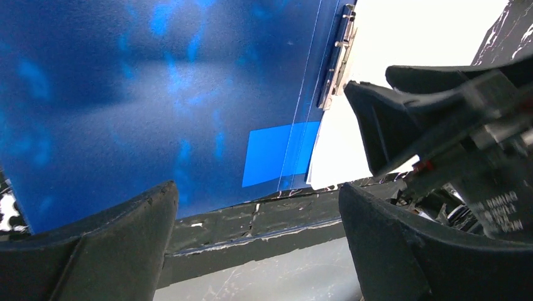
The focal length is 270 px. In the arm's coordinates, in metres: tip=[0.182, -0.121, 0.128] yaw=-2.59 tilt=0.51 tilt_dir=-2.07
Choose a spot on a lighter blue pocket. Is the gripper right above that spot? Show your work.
Lighter blue pocket: pixel (280, 154)
Spot straight below the gripper: (200, 104)
Gap right in the image ≈ 0.080 m
Gap up in the image ≈ -0.080 m
Image right, in the arm's axes = (cos(yaw), sin(yaw)) = (cos(-2.59), sin(-2.59)) = (-0.852, -0.524)
Image up, in the arm's axes = (-sin(yaw), cos(yaw)) = (0.524, -0.852)
Move = gap right · image right + gap up · image up = 0.080 · (-0.852, -0.524) + (-0.080) · (0.524, -0.852) = (-0.110, 0.026) m
Target = tip + move = (0.182, -0.121) + (-0.110, 0.026) = (0.072, -0.095) m
Length of the move = √((-0.110)² + 0.026²) = 0.113 m
Lined up (within 0.02 m)? 0.113 ≥ 0.02, so no
